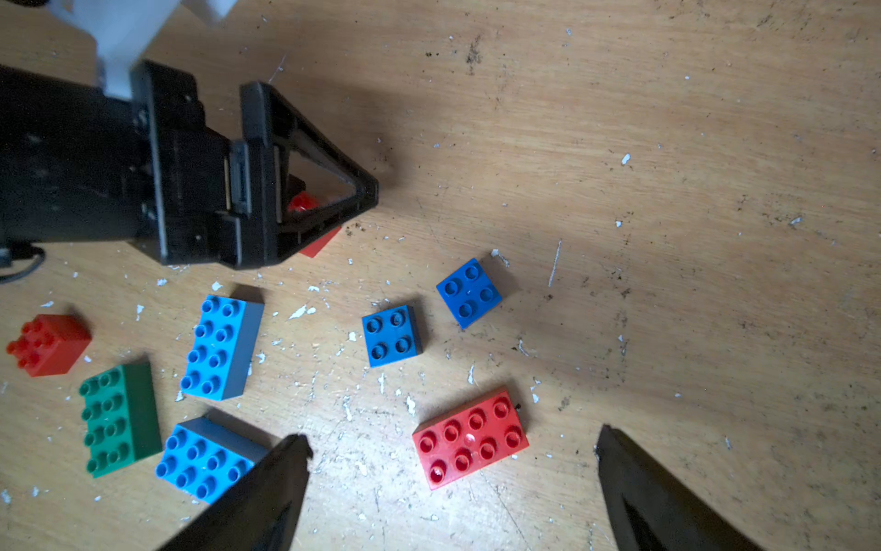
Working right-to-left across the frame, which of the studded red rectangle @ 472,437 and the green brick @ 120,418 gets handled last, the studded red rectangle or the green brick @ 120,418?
the green brick
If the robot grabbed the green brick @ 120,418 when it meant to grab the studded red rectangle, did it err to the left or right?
left
